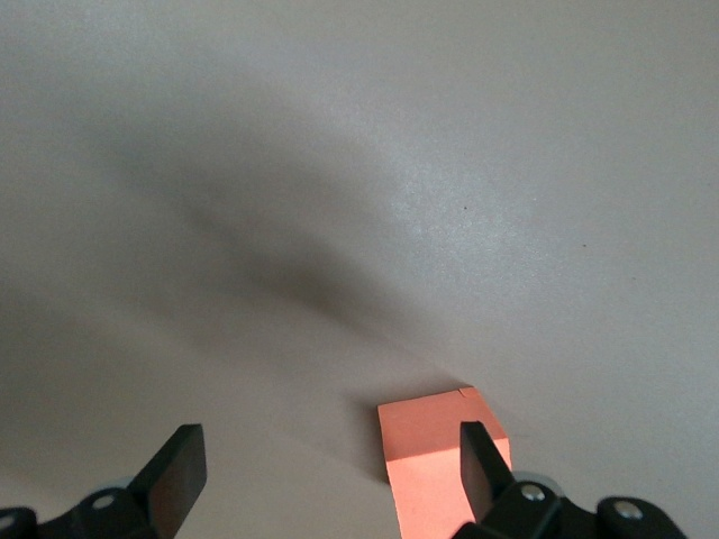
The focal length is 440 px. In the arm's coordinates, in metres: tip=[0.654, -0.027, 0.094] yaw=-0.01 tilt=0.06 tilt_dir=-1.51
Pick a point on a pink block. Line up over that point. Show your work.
Pink block: at (420, 427)
Spot straight below the gripper: (341, 341)
Gap right in the picture ≈ 0.044 m
Gap up in the picture ≈ -0.039 m
Picture right, in the arm's axes = (cos(yaw), sin(yaw)) = (cos(-0.01), sin(-0.01)) = (1.000, -0.010)
Picture up, in the arm's axes = (-sin(yaw), cos(yaw)) = (0.010, 1.000)
Move = gap right · picture right + gap up · picture up = 0.044 · (1.000, -0.010) + (-0.039) · (0.010, 1.000) = (0.044, -0.039) m
Goal = tip + move = (0.654, -0.027) + (0.044, -0.039) = (0.698, -0.066) m
Length of the move = √(0.044² + (-0.039)²) = 0.059 m
Lined up already (within 0.02 m)? 0.059 ≥ 0.02, so no
